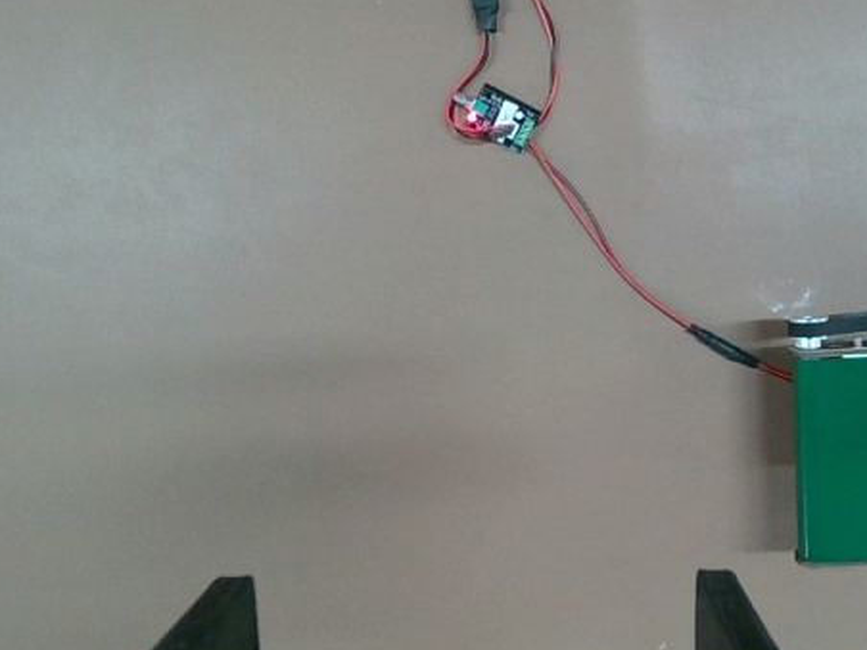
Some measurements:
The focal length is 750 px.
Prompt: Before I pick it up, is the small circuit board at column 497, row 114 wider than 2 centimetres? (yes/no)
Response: yes

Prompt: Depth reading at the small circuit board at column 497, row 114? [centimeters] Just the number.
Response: 56.0

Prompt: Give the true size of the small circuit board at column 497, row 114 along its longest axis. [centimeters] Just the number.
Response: 4.8

